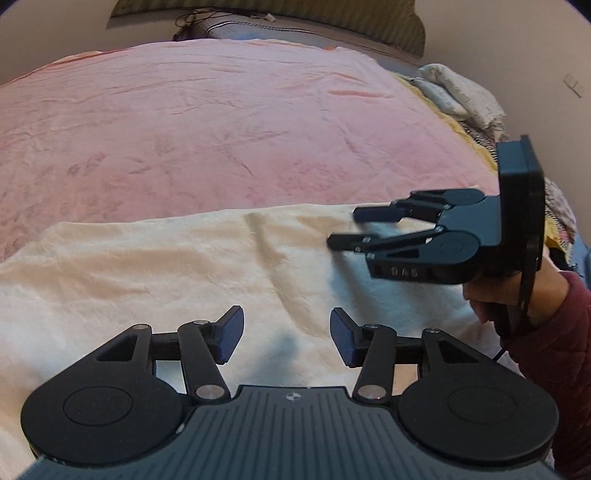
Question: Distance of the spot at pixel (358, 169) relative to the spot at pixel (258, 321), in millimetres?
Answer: 246 millimetres

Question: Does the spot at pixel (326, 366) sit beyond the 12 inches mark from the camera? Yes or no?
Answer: no

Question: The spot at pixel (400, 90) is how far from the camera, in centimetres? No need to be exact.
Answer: 63 centimetres

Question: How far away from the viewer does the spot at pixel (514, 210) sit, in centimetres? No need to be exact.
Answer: 13 centimetres

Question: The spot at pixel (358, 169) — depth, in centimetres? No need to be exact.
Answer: 35 centimetres

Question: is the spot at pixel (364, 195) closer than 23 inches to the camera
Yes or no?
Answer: yes

